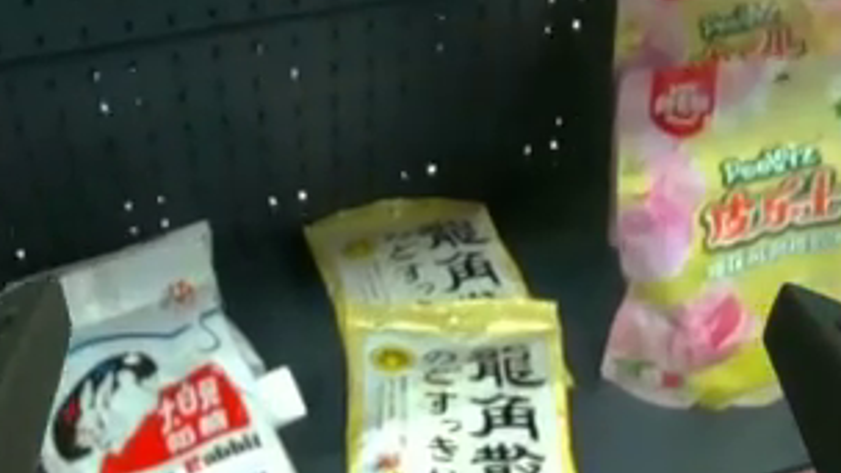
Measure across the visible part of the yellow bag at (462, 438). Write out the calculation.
True size ~ 12.3 cm
Edges: (349, 441), (568, 436)
Apparent size = sqrt((568 - 349)**2 + (441 - 436)**2) = 219 px
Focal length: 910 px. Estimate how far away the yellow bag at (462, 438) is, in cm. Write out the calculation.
Depth = focal length * true size / apparent size = 910 * 12.3 / 219 = 51.1 cm
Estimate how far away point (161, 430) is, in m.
0.495
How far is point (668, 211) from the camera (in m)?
0.476
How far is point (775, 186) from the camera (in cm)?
47.4
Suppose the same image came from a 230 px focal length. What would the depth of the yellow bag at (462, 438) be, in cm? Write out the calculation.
Depth = focal length * true size / apparent size = 230 * 12.3 / 219 = 12.9 cm
